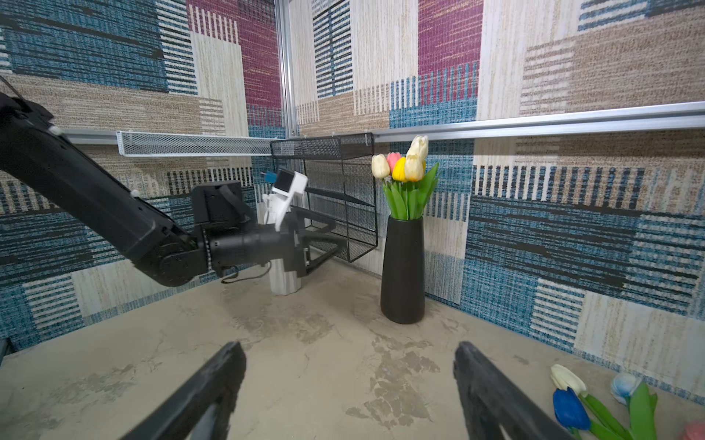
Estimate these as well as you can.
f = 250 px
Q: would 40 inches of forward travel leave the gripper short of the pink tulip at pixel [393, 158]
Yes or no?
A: no
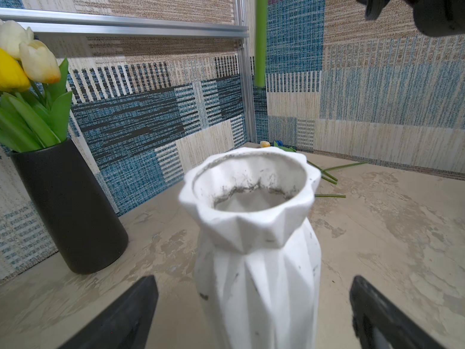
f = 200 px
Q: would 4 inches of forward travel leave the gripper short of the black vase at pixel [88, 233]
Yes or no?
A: yes
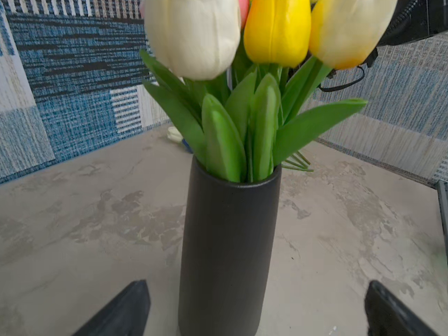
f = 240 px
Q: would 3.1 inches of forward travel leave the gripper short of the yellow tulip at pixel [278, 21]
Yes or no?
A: no
